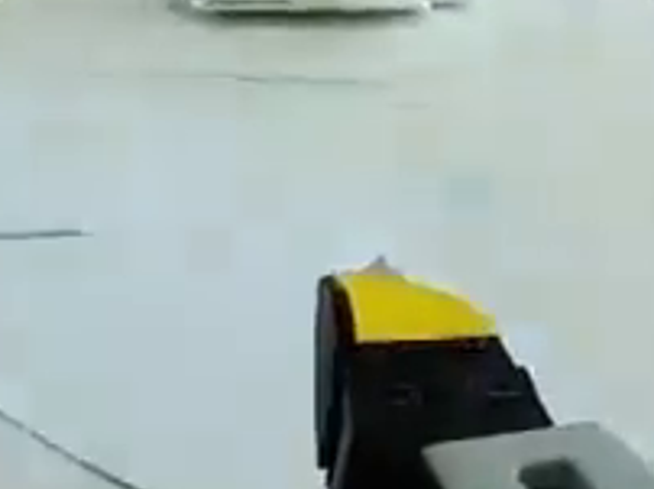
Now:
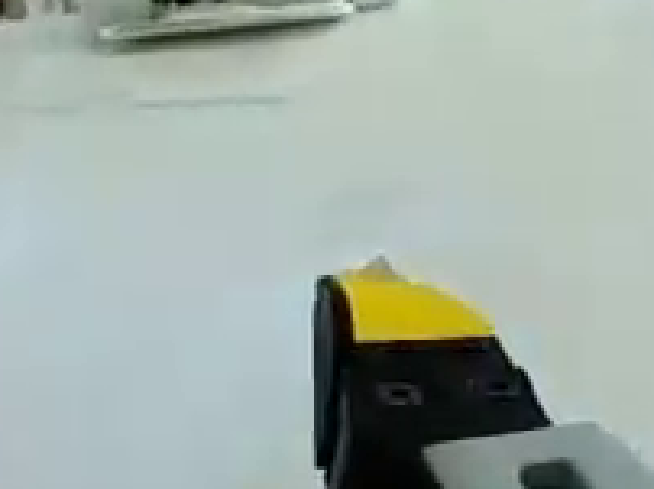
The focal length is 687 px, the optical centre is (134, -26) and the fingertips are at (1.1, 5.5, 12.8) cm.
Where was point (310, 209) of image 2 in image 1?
[367, 202]
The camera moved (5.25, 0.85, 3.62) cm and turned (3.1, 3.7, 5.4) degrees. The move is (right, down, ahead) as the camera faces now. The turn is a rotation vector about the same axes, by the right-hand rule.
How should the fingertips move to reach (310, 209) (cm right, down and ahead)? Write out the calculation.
Match in image 1: (367, 202)
Lens distortion: too large to triangulate
Depth: about 25.6 cm
Right of the camera: about 7.0 cm
Down from the camera: about 9.4 cm
From the fingertips = (right, down, depth) - fingertips = (7.0, 9.4, 25.6) - (1.1, 5.5, 12.8) = (5.9, 3.9, 12.8) cm
Between the fingers? no
